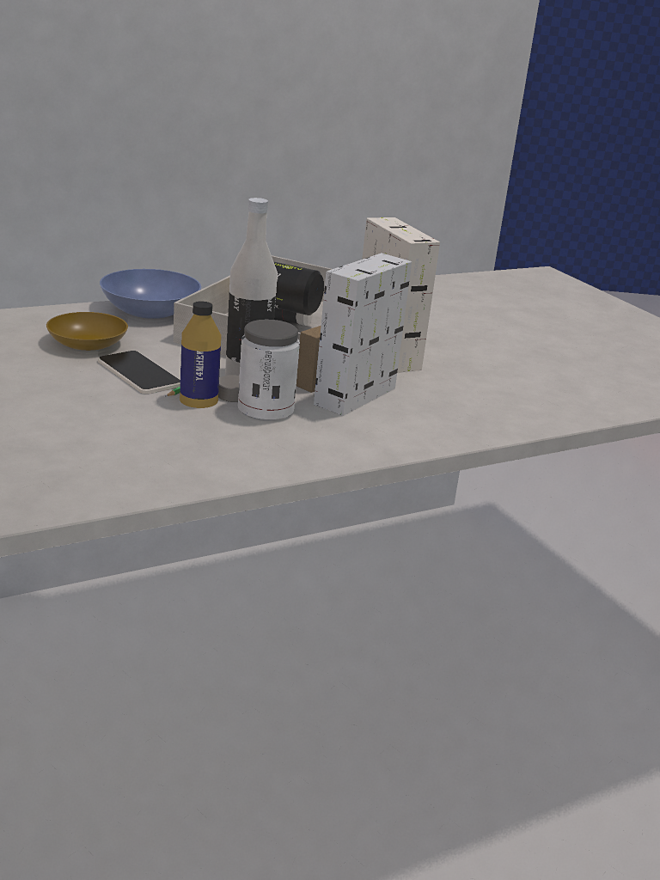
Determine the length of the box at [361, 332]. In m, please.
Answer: About 0.25 meters.
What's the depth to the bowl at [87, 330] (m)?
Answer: About 1.84 meters.
